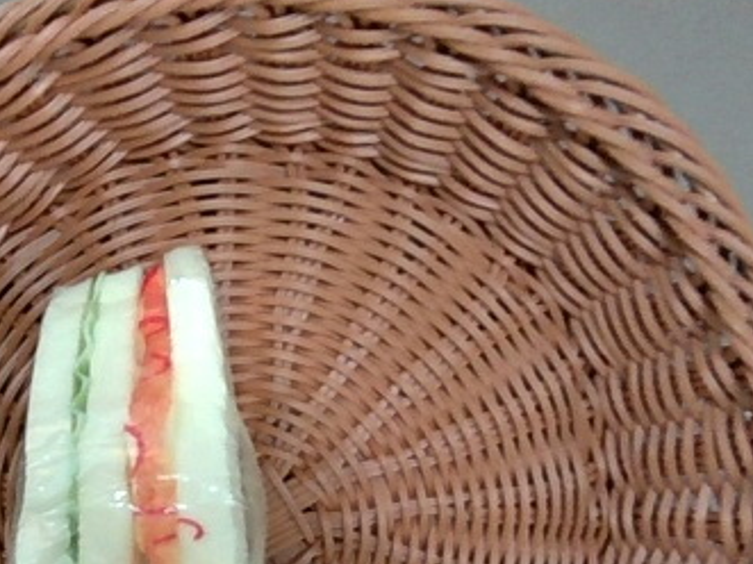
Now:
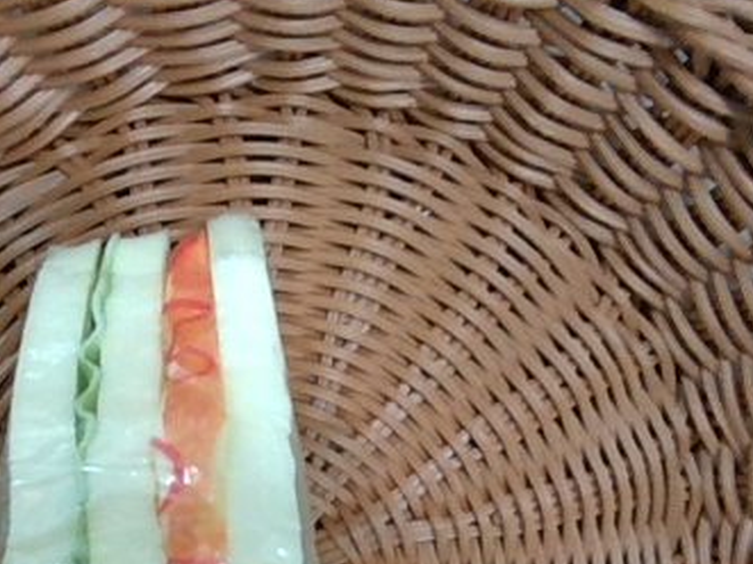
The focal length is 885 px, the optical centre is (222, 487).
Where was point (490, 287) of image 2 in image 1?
[399, 270]
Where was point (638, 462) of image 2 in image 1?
[541, 392]
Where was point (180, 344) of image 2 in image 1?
[148, 351]
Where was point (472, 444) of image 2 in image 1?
[401, 394]
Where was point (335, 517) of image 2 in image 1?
[302, 466]
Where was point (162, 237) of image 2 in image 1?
[137, 269]
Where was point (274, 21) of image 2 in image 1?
[197, 96]
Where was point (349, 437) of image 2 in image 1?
[304, 402]
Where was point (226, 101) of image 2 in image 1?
[174, 157]
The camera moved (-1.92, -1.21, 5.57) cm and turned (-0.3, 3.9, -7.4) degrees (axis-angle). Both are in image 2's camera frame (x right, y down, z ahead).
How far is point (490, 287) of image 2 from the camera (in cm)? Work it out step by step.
Same point in image 1: (399, 270)
Lens distortion: small
With the camera's turn undone = (399, 270) rotated by (0.3, -3.9, 7.4) degrees = (364, 288)
Disparity in x = 364 - 490 = -126 px
Pixels from centre = 364 - 222 = 142 px
Depth = (focal length · move right - pixels from centre · move ahead) / disparity = (885 · (-1.92) - 142 · 5.57) / (-126) = (-1699.2 - 790.94) / (-126) = -2490.14 / (-126) = 19.8 cm
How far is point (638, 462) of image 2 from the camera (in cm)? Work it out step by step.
Same point in image 1: (541, 392)
Lens distortion: small
With the camera's turn undone = (541, 392) rotated by (0.3, -3.9, 7.4) degrees = (484, 427)
Disparity in x = 484 - 638 = -154 px
Pixels from centre = 484 - 222 = 262 px
Depth = (focal length · move right - pixels from centre · move ahead) / disparity = (885 · (-1.92) - 262 · 5.57) / (-154) = (-1699.2 - 1459.34) / (-154) = -3158.54 / (-154) = 20.5 cm
